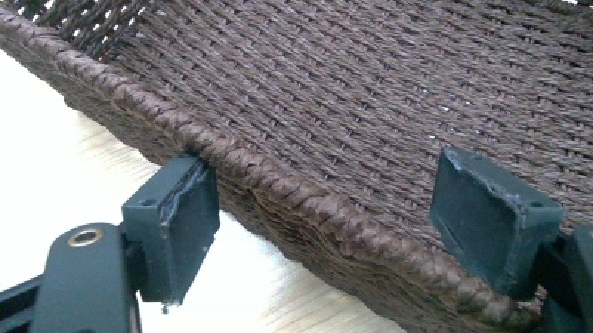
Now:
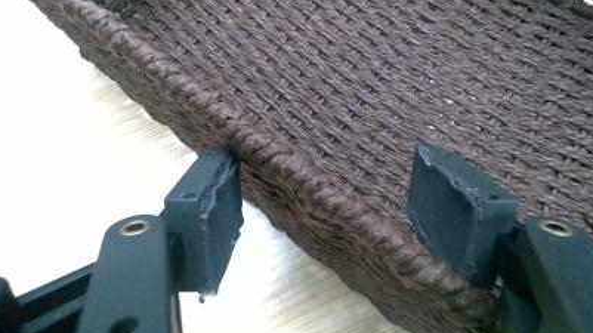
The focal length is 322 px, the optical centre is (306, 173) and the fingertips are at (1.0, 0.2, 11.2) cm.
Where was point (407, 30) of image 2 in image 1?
[393, 43]
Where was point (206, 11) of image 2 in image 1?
[190, 45]
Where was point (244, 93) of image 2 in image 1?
[240, 124]
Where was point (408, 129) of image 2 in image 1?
[410, 141]
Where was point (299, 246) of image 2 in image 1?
[297, 262]
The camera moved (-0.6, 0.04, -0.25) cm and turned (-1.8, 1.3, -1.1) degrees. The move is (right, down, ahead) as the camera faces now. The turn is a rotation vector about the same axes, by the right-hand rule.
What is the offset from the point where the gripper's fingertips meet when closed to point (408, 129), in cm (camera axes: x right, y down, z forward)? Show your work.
Same point in image 1: (410, 141)
Lens distortion: small
With the camera's turn undone = (410, 141) rotated by (1.8, -1.3, 1.1) degrees = (403, 133)
Parallax in x = 403 - 408 = -5 px, too small to triangulate
Depth ≈ 20.1 cm
Right of the camera = (x - centre x) * depth / focal length = (408 - 306) * 20.1 / 322 = 6.4 cm
Down from the camera = (y - centre y) * depth / focal length = (129 - 173) * 20.1 / 322 = -2.7 cm
Offset = (right, down, depth) - fingertips = (6.4, -2.7, 20.1) - (1.0, 0.2, 11.2) = (5.4, -2.9, 8.9) cm
If I closed now, would that point be between the fingertips? no
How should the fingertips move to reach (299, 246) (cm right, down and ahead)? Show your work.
Same point in image 1: (297, 262)
Lens distortion: small
With the camera's turn undone = (297, 262) rotated by (1.8, -1.3, 1.1) degrees = (288, 251)
Parallax in x = 288 - 299 = -11 px
Pixels from centre = 288 - 306 = -18 px
Depth = (focal length * move right - pixels from centre * move ahead) / parallax = (322 * (-0.6) - (-18) * (-0.25)) / (-11) = (-193.2 - 4.5) / (-11) = -197.7 / (-11) = 18.0 cm
Right of the camera = (x - centre x) * depth / focal length = (299 - 306) * 18.0 / 322 = -0.4 cm
Down from the camera = (y - centre y) * depth / focal length = (246 - 173) * 18.0 / 322 = 4.1 cm
Offset = (right, down, depth) - fingertips = (-0.4, 4.1, 18.0) - (1.0, 0.2, 11.2) = (-1.4, 3.9, 6.8) cm
If I closed now, would that point be between the fingertips? no
